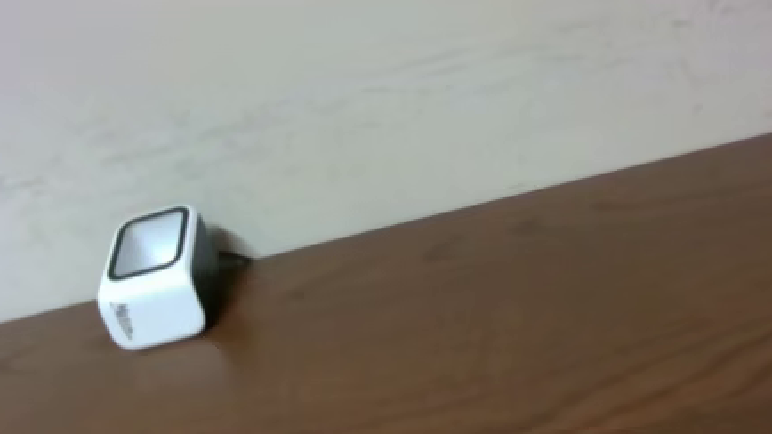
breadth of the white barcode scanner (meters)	0.104
